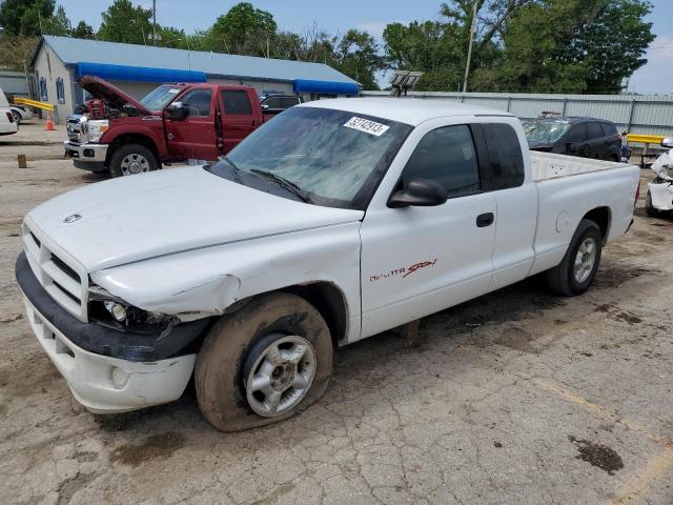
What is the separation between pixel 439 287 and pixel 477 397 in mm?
759

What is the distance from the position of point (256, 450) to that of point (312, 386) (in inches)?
21.0

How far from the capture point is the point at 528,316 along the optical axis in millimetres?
4875

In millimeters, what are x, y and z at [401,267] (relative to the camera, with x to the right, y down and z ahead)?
(406, 96, 3322)

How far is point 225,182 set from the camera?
3.54 meters

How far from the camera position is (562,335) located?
4.49 m

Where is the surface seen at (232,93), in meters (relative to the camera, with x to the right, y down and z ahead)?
(-2.10, -3.22, 10.72)

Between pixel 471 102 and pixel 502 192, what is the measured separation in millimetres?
26727

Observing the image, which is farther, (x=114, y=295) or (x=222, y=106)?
(x=222, y=106)

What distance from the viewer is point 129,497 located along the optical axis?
8.05 ft

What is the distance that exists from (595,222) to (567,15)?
42203 millimetres

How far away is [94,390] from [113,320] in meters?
0.36

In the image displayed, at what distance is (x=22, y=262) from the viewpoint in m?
3.29

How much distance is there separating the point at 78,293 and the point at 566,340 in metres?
3.69

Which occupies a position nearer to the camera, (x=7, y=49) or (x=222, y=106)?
(x=222, y=106)

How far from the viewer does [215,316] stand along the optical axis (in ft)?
8.84

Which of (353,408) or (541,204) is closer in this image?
(353,408)

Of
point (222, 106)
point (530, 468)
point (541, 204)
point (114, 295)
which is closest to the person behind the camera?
point (114, 295)

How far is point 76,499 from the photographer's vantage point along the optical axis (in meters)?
2.43

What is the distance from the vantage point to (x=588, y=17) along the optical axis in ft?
138

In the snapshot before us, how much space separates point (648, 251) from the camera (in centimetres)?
743

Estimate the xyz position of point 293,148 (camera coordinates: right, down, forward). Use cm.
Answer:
(-30, -72, 369)

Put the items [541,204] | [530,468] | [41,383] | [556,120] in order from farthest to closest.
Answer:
[556,120]
[541,204]
[41,383]
[530,468]
